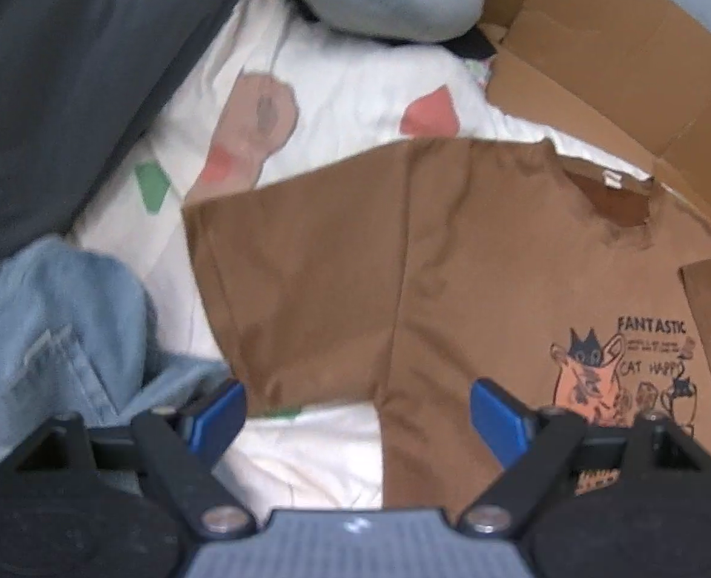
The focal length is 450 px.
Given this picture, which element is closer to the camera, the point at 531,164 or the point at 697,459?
the point at 697,459

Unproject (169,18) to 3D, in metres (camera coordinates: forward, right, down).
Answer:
(0.299, -0.156, -0.226)

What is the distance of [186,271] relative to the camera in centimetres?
34.7

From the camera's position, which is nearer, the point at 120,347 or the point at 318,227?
the point at 120,347

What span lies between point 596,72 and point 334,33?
38.5 cm

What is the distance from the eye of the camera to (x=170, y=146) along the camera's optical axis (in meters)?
0.384

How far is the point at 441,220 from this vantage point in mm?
383

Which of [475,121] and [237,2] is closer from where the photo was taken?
[237,2]

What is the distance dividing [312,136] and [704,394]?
1.646 feet

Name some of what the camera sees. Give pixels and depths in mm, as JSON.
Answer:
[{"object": "dark grey fabric mass", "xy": [17, 54], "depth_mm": 209}, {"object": "brown T-shirt", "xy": [482, 291], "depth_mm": 381}, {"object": "cream bed sheet", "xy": [350, 96], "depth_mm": 384}]

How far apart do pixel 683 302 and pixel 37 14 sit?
0.676 metres

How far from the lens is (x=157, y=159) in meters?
0.379

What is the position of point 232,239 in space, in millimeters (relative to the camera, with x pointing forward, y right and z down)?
(352, -100, -40)

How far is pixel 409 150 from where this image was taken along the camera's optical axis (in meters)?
0.382

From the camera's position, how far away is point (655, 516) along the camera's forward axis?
51 millimetres

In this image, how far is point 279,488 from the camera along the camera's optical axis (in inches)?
11.77

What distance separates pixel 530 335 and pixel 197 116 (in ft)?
1.193

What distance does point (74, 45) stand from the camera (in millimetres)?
248
